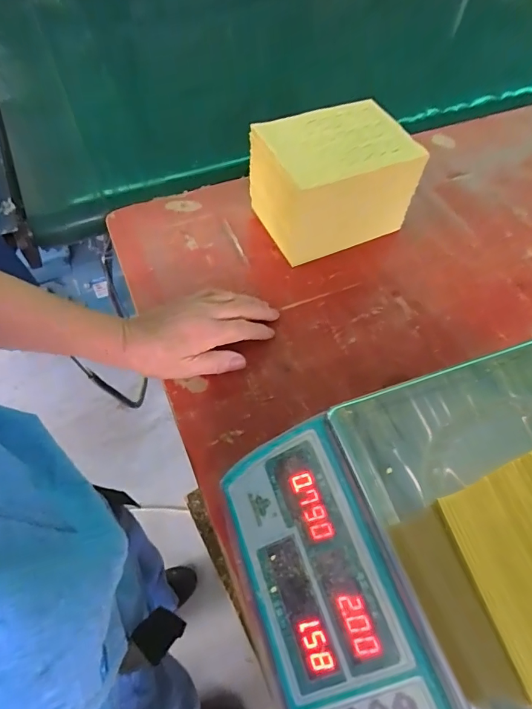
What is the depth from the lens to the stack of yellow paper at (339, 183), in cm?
52.4
